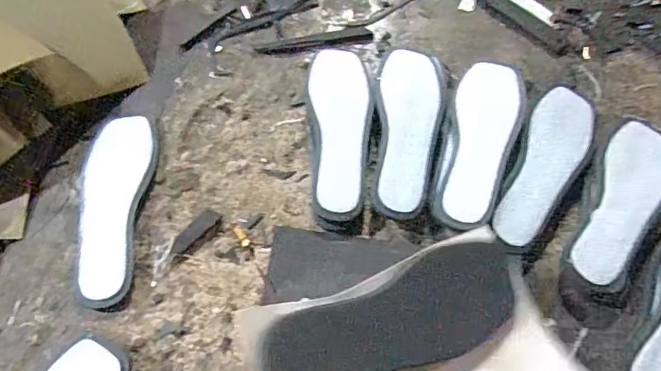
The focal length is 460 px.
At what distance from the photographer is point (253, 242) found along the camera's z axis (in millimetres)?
578

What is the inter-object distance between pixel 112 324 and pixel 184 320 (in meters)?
0.080

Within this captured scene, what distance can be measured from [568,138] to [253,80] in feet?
1.417

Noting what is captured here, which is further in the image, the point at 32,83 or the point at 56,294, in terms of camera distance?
the point at 32,83

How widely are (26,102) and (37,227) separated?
0.168 meters

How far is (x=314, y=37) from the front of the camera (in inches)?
27.56

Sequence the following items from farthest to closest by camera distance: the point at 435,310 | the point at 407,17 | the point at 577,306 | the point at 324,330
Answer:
1. the point at 407,17
2. the point at 577,306
3. the point at 435,310
4. the point at 324,330

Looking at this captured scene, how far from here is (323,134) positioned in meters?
0.591

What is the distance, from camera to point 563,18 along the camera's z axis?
2.288ft

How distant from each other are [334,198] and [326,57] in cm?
20.7

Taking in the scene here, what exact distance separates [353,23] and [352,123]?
8.17 inches

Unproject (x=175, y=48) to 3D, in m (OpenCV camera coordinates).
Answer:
(-0.227, -0.202, 0.674)

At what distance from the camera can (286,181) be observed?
61.2 cm

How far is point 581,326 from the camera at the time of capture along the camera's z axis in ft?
1.680

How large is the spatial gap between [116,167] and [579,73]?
654 millimetres

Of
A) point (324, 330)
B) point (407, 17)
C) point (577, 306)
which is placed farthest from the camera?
point (407, 17)

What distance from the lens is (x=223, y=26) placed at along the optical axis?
0.698 metres

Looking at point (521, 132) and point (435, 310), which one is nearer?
point (435, 310)

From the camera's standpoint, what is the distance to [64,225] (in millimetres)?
583

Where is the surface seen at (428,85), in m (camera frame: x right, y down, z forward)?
(0.132, -0.134, 0.616)

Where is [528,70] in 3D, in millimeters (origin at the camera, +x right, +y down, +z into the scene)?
(287, -167, 666)

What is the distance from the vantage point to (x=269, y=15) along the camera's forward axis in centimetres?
71.1

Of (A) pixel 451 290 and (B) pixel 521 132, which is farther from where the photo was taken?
(B) pixel 521 132
